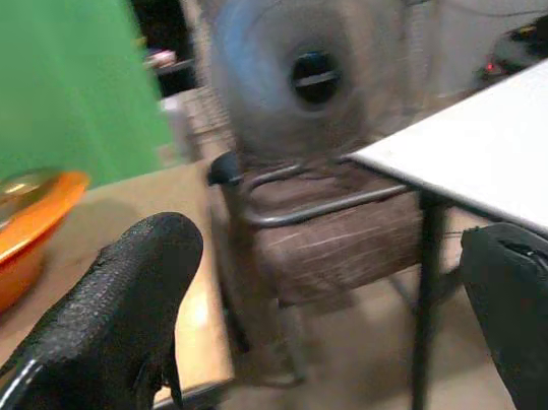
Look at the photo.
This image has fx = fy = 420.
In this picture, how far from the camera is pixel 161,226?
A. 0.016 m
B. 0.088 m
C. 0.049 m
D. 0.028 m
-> B
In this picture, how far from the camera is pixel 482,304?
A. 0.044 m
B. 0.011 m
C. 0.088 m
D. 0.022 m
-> C
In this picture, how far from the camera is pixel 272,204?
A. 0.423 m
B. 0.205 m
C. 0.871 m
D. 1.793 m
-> C
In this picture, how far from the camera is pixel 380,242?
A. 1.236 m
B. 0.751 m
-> B
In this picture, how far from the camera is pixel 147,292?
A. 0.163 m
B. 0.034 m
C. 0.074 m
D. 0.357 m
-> C
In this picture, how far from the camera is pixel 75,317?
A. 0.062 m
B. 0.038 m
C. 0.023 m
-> A
